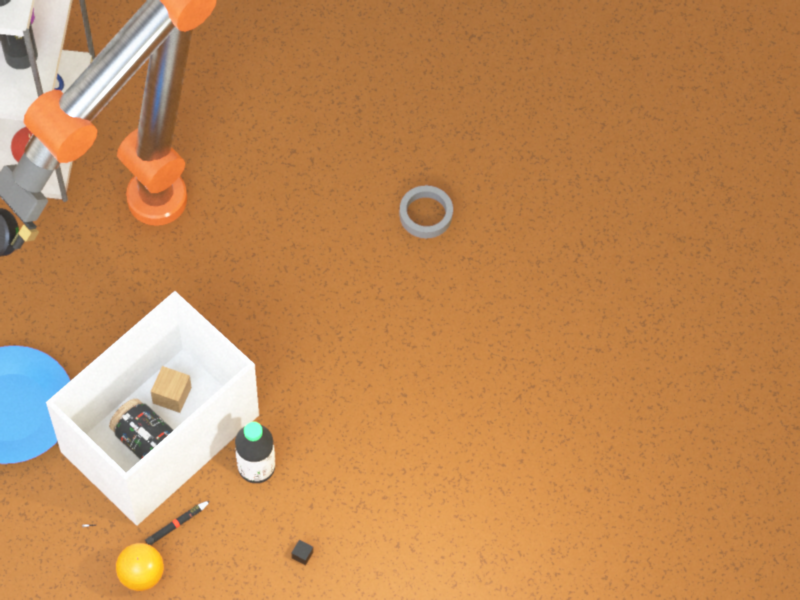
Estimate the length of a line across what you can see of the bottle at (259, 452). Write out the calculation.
Actual span ≈ 6.4 cm
Endpoints: (236, 454), (273, 451)
Span in pixels = sqrt((273 - 236)^2 + (454 - 451)^2) = 37 px
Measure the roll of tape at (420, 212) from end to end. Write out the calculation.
Actual span ≈ 9.8 cm
Endpoints: (400, 212), (452, 212)
Span in pixels = 452 - 400 = 52 px
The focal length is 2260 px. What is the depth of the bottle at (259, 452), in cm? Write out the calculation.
Distance from the camera = focal length * actual span / span in pixels = 2260 * 6.4 / 37 = 390.9 cm
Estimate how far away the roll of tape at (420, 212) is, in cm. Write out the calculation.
Distance from the camera = focal length * actual span / span in pixels = 2260 * 9.8 / 52 = 425.9 cm
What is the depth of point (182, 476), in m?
4.004
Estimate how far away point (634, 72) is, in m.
4.437
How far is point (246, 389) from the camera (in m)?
3.953
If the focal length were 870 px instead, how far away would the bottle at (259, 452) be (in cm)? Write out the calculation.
Distance from the camera = focal length * actual span / span in pixels = 870 * 6.4 / 37 = 150.5 cm
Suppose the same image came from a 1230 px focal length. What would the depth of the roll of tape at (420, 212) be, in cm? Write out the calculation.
Distance from the camera = focal length * actual span / span in pixels = 1230 * 9.8 / 52 = 231.8 cm
